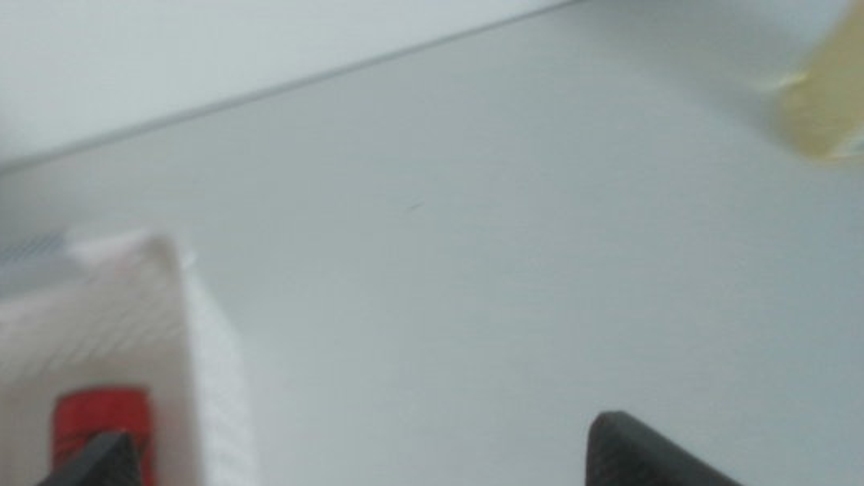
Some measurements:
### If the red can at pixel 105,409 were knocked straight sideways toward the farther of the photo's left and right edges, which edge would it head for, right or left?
right

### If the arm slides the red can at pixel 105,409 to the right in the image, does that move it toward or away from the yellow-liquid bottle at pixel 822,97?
toward

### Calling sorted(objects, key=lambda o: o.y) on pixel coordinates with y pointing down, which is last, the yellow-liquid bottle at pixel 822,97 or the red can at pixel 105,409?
the red can

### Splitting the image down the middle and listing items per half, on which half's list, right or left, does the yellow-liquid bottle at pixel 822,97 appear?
right

